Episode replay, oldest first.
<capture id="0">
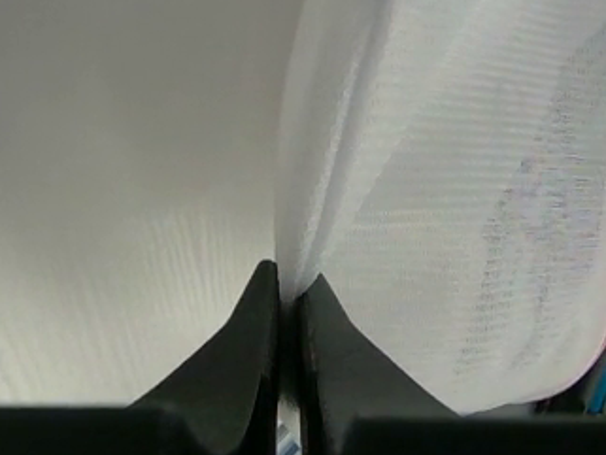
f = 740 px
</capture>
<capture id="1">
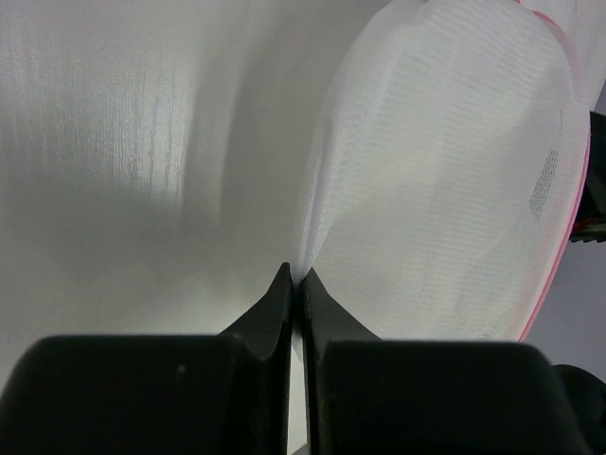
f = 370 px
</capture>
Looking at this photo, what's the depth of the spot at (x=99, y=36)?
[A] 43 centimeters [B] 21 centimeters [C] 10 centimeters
C
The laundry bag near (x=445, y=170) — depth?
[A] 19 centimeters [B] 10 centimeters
A
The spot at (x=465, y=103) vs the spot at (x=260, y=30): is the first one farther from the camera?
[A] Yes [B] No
A
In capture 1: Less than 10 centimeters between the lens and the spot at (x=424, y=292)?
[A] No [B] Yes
A
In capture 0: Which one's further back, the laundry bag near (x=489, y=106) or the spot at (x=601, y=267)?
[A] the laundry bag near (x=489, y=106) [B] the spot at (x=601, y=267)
B
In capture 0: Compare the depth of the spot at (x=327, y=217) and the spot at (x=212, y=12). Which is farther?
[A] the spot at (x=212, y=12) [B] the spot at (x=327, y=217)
A
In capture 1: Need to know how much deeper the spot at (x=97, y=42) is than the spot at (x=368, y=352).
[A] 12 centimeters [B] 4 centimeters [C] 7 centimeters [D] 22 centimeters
C
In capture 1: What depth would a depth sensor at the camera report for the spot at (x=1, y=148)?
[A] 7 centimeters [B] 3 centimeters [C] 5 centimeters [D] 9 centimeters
D
